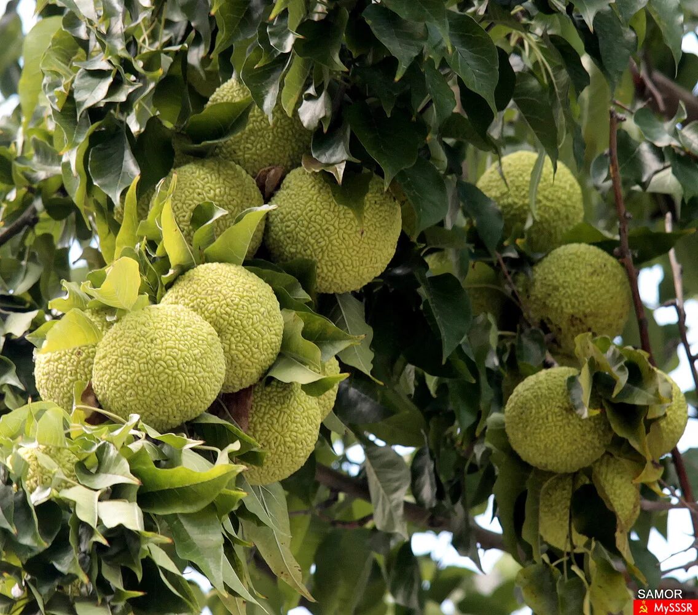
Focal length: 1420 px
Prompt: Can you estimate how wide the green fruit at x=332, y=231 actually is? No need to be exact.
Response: 0.1 m

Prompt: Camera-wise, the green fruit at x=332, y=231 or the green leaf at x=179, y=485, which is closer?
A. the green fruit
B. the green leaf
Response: B

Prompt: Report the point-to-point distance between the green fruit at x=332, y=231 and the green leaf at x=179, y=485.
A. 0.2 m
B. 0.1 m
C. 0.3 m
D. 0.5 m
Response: C

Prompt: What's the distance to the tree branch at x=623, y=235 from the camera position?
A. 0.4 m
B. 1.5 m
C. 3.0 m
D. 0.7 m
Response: B

